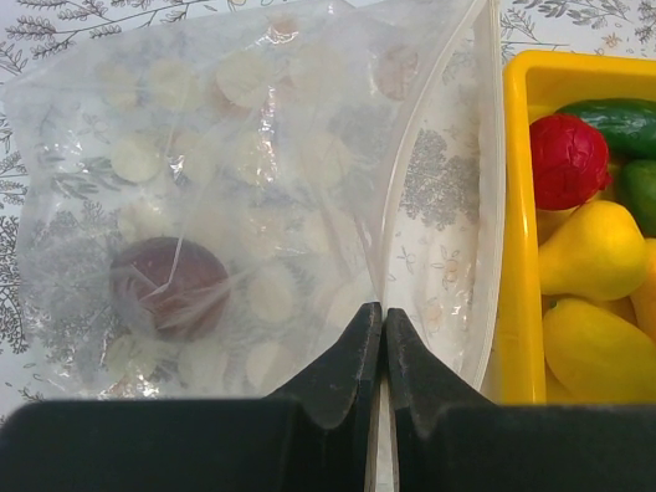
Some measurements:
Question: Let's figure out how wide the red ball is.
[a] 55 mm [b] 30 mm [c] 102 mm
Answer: [a] 55 mm

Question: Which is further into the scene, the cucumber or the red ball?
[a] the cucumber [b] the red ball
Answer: [a] the cucumber

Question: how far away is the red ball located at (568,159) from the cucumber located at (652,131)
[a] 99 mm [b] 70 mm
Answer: [a] 99 mm

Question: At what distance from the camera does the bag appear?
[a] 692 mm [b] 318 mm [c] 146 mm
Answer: [b] 318 mm

